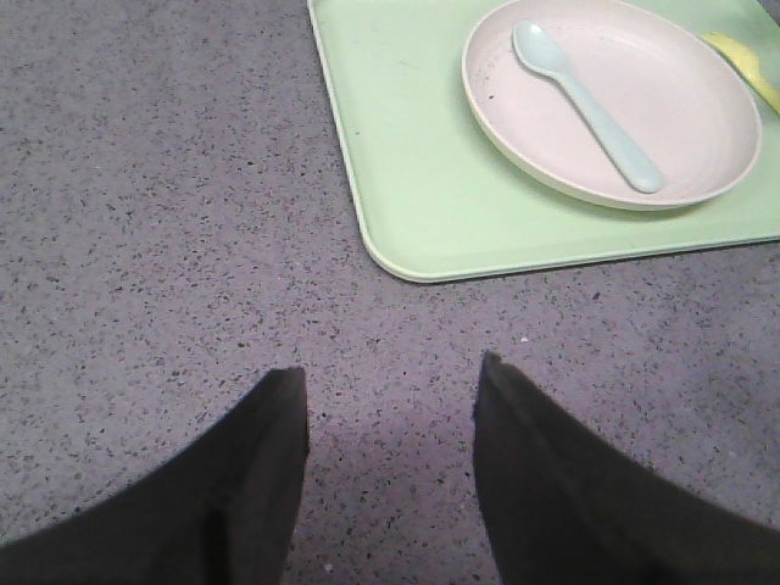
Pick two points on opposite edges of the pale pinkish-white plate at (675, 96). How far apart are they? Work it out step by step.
Real size: about 19.4 cm
Edges: (470, 34), (747, 172)
Apparent size = sqrt((747 - 470)^2 + (172 - 34)^2) = 309 px
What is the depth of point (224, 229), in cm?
32.8
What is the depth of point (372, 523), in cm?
25.8
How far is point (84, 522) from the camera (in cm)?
6.7
